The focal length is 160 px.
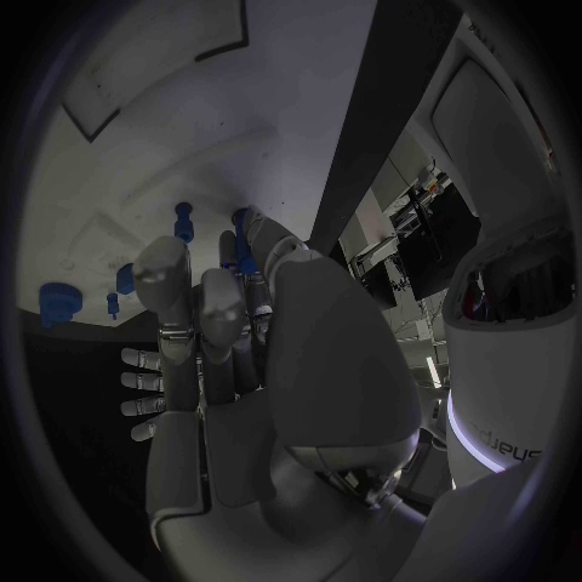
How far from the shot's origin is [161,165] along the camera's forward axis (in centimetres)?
6.5

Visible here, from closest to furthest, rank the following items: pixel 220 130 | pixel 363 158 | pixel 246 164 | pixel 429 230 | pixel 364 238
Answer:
pixel 220 130
pixel 246 164
pixel 363 158
pixel 429 230
pixel 364 238

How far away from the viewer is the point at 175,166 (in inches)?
2.73

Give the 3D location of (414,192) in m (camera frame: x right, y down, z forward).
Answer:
(0.762, -0.469, 0.732)

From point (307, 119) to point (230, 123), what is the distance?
47 mm

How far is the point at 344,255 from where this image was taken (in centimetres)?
147.1

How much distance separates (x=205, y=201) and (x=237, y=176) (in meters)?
0.027

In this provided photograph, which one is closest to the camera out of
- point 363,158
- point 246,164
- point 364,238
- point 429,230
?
point 246,164

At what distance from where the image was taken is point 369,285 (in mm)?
1442

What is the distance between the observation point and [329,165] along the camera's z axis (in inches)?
4.90

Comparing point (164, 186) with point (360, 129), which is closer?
point (164, 186)

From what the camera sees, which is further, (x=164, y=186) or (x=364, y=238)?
(x=364, y=238)

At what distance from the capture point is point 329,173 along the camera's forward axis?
135 mm

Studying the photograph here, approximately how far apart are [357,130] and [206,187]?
0.117 m

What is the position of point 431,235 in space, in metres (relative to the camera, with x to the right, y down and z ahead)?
(0.860, -0.259, 0.726)

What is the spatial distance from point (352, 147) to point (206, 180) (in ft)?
0.385

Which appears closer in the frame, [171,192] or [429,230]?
[171,192]

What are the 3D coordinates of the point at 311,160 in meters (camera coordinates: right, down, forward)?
(0.019, -0.081, 0.112)

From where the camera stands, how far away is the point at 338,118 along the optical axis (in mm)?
85

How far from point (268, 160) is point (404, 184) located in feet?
3.255

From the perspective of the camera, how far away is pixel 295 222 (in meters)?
0.186

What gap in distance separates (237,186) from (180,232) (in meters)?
0.046

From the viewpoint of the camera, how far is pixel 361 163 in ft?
0.439
